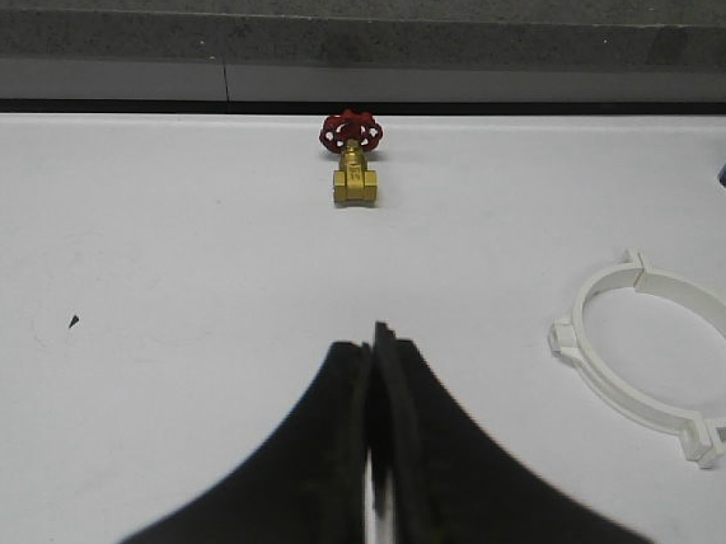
Please report the distance between the lens and pixel (307, 505). Round it. Don't use digits. Answer: seven centimetres
Pixel (33, 173): more than 80 centimetres from the lens or not? Reply YES or NO. Answer: NO
What depth does the camera see pixel (394, 352) at? Round it. Don't use digits. Answer: twelve centimetres
At what distance from the camera does pixel (374, 68) appear? Round it. Don't use digits. Answer: fifty-five centimetres
Distance of pixel (675, 287) from camera < 70 centimetres? Reply YES or NO. Answer: YES
